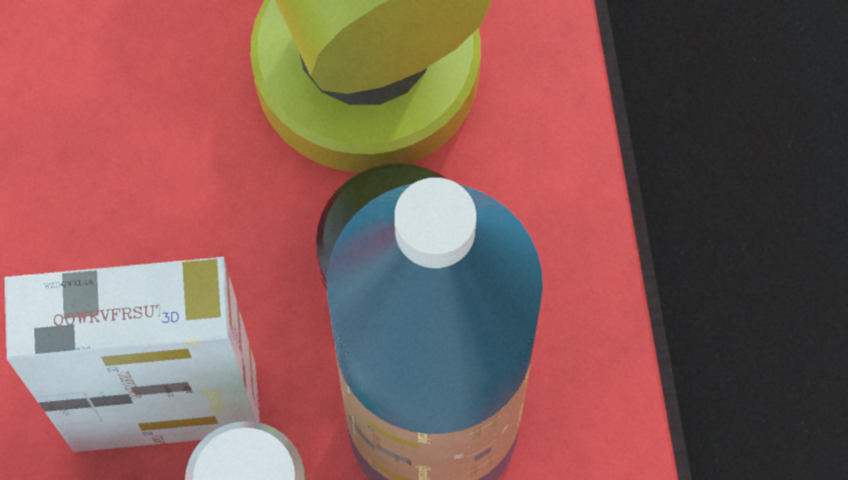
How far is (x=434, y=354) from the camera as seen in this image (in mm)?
784

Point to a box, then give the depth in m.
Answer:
(133,352), 0.872 m

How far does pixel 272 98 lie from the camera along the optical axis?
1.05 meters

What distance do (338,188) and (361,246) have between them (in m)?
0.26

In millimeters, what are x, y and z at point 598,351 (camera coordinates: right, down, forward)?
(91, 58, 1043)

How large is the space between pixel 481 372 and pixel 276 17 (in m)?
0.34

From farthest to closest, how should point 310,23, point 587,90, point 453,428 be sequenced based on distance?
point 587,90
point 310,23
point 453,428

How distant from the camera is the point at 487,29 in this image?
3.626ft

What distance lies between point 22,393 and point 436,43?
28.4 centimetres

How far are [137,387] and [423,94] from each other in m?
0.23

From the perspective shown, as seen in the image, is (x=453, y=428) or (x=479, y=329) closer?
(x=479, y=329)

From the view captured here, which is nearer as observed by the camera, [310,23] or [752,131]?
[310,23]

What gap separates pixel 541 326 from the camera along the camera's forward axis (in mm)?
1048

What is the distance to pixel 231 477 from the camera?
0.89 meters

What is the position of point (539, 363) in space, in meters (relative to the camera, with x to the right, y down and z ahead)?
(0.060, 0.064, 1.041)

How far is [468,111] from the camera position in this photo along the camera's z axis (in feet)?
3.55

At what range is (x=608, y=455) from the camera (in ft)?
3.36

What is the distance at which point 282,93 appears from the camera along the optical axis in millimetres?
1054
